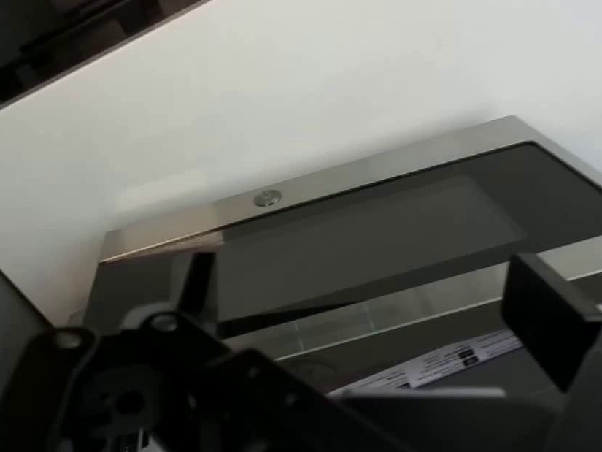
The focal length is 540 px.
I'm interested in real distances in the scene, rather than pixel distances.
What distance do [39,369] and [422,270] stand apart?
38.8 cm

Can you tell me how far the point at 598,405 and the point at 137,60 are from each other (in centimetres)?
54.7

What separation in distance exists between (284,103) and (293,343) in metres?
0.30

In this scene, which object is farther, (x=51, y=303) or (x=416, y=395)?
(x=51, y=303)

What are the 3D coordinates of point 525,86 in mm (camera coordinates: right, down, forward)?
(259, -163, 643)

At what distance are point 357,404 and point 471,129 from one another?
1.954 ft

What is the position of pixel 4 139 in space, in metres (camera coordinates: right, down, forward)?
(-0.327, -0.095, 0.564)

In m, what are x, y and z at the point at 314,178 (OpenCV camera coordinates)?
(0.015, -0.055, 0.625)

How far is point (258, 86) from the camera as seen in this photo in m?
0.58

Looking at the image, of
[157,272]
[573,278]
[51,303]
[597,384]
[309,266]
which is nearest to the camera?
[597,384]

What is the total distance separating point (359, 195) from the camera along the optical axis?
1.886 ft

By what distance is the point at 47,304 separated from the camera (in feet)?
2.25

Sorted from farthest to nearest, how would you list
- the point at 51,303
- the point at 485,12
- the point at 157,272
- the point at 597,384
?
the point at 51,303
the point at 485,12
the point at 157,272
the point at 597,384

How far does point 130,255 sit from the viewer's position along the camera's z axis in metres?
0.58

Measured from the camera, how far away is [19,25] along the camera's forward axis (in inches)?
39.36

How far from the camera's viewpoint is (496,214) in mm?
497

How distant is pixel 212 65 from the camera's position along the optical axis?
565 millimetres

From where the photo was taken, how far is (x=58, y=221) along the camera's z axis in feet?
2.06

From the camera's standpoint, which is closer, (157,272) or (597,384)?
(597,384)

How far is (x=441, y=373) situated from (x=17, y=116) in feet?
1.63

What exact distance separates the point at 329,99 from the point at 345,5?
0.10m

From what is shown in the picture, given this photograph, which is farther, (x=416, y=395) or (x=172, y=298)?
(x=172, y=298)

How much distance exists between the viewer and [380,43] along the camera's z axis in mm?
586
